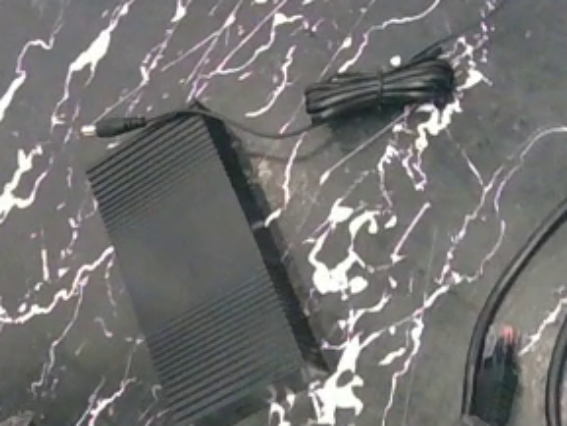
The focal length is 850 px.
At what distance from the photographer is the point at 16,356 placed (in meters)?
0.431

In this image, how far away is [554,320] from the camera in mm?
338

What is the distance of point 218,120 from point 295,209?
2.33 inches

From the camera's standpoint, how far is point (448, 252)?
1.189 feet

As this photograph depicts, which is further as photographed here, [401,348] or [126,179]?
[126,179]

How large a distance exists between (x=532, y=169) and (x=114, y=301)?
204 millimetres

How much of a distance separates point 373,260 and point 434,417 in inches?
2.88

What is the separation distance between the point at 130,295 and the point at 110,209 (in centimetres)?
4.5

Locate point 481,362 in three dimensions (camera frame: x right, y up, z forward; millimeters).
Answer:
(80, -60, 342)

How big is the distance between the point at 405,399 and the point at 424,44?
0.159 metres

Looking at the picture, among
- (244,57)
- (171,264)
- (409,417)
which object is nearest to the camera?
(409,417)

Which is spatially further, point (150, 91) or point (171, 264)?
point (150, 91)

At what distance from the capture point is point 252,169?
16.15 inches

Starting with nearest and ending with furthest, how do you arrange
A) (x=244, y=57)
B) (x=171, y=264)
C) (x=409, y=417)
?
(x=409, y=417), (x=171, y=264), (x=244, y=57)

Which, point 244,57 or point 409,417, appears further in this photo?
point 244,57

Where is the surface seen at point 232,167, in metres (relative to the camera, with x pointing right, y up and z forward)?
(-0.024, 0.020, 0.397)

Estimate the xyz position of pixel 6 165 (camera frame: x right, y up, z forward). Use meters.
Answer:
(-0.153, 0.025, 0.470)

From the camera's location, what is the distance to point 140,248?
0.391 metres

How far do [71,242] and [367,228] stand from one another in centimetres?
15.8

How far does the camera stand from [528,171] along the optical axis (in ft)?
1.182

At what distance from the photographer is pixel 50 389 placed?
0.417m

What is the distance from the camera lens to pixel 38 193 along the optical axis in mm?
456

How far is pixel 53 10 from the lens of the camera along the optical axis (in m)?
0.490
